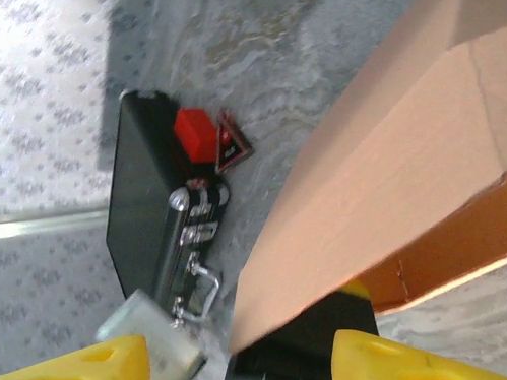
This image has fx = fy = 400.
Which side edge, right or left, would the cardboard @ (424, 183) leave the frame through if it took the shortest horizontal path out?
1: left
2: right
2
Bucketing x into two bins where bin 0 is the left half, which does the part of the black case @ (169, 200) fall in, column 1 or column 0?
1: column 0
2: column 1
1
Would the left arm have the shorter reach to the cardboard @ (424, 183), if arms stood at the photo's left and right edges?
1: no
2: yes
1
